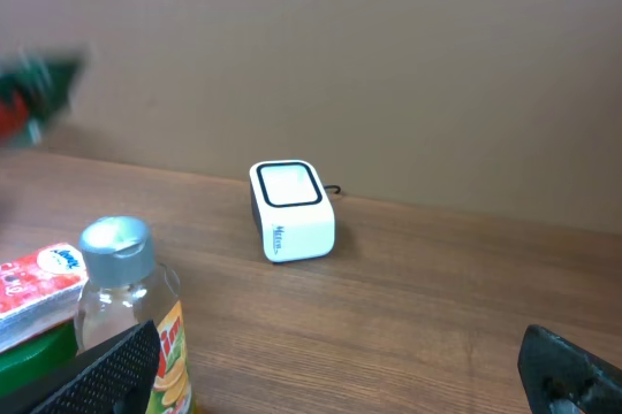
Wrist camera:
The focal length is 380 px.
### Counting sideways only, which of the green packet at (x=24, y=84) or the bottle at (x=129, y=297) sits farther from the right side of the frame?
The green packet

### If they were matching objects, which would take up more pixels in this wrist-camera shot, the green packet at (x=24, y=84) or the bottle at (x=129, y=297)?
The bottle

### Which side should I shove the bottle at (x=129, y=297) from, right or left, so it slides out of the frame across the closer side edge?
Right

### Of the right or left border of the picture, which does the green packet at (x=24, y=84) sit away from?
Right

